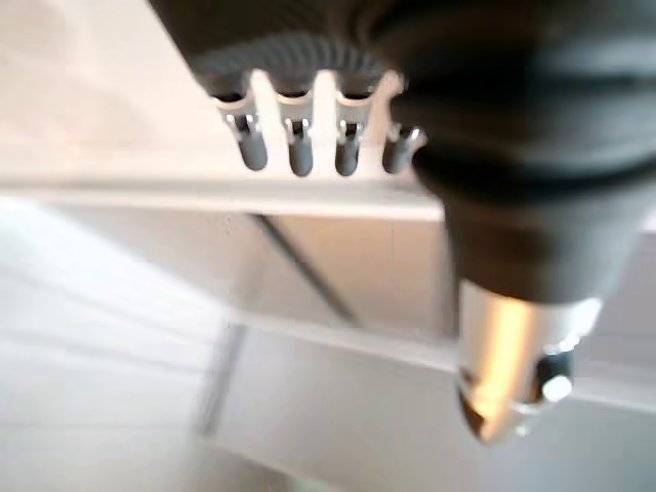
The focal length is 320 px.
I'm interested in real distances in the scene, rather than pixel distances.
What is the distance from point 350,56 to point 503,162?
0.04m

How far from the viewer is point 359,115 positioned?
0.491ft

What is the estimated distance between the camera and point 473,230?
0.08 m

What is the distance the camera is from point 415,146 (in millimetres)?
159

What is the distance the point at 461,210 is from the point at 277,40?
0.06 m

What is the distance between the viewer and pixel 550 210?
65mm

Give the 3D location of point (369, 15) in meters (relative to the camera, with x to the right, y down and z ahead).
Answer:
(0.007, -0.049, 0.064)

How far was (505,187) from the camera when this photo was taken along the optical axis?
0.07m

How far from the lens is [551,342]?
0.12 metres

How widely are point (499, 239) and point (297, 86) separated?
9.6 cm

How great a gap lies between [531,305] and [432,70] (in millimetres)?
88

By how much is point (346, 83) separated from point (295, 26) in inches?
2.26

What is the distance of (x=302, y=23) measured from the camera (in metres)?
0.07

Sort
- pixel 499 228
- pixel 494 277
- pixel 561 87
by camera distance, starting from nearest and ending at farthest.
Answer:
pixel 561 87 → pixel 499 228 → pixel 494 277

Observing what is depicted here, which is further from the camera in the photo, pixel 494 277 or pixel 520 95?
pixel 494 277

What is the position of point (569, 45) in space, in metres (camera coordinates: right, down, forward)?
(0.036, -0.034, 0.049)

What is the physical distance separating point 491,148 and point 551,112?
0.01 metres

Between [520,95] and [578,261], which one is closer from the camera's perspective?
[520,95]

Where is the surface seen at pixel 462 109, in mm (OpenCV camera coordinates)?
(25, -30, 62)

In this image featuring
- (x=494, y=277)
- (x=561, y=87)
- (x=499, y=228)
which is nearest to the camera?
(x=561, y=87)

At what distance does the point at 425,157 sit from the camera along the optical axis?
0.265 feet

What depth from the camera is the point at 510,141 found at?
0.06 m
